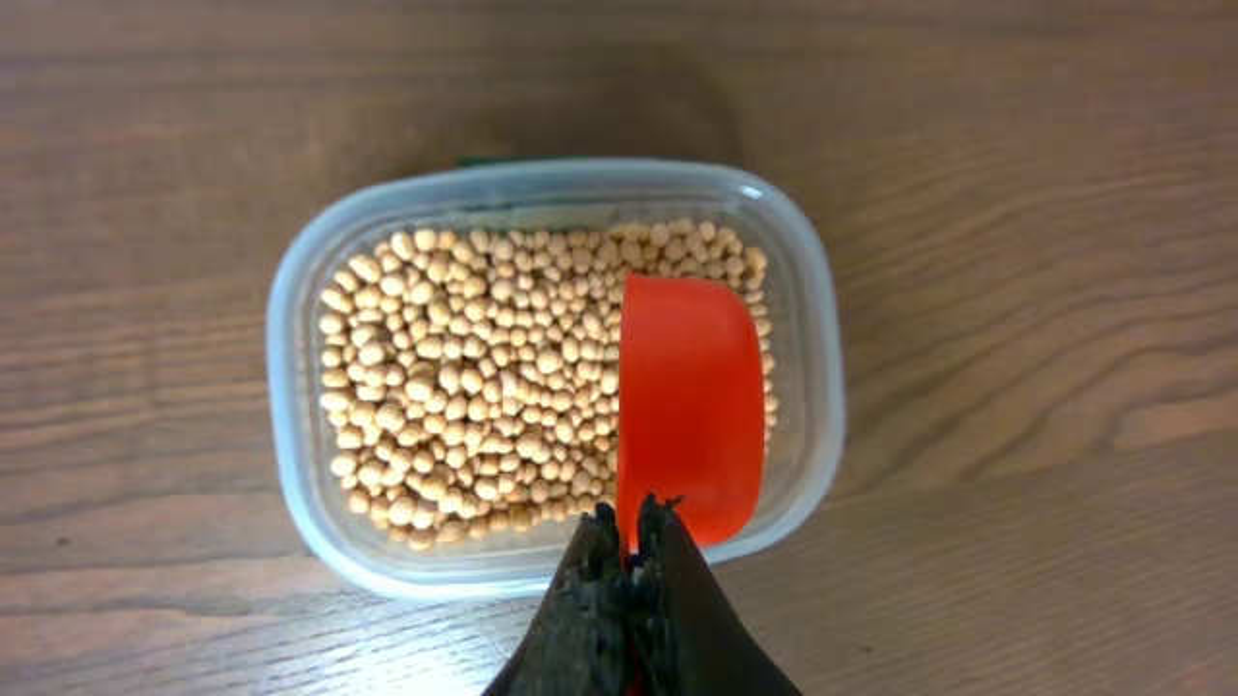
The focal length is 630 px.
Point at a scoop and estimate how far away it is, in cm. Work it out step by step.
Position in the image: (689, 350)
Endpoints: (620, 411), (763, 415)
Size in the image = √((763 − 620)² + (415 − 411)²) = 143 px
True size ≈ 2.9 cm
Distance from the camera = focal length × true size ÷ size in the image = 630 × 2.9 ÷ 143 = 12.8 cm
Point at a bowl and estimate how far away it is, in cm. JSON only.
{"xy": [565, 194], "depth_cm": 18.4}
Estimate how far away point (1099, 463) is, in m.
0.285
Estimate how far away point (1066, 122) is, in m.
0.285
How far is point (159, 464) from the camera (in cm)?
22.4
